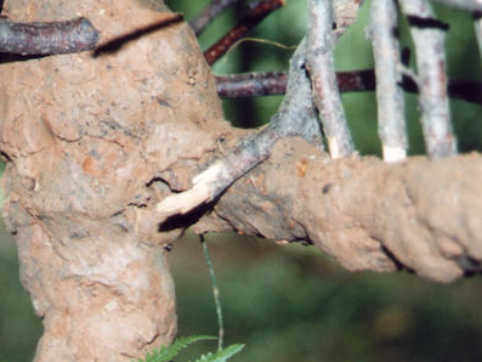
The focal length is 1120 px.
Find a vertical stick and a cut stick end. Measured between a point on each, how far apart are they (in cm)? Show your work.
Vertical stick: pixel (324, 18), depth ≈ 56.5 cm
Cut stick end: pixel (182, 202), depth ≈ 55.0 cm
Offset across the image ≈ 11.6 cm
Depth offset = 56.5 - 55.0 = 1.5 cm
Total distance = sqrt(offset across the image^2 + depth offset^2) = sqrt(11.6^2 + 1.5^2) = 11.7 cm
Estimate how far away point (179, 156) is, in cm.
59.6
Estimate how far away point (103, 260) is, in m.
0.621
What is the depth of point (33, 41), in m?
0.583
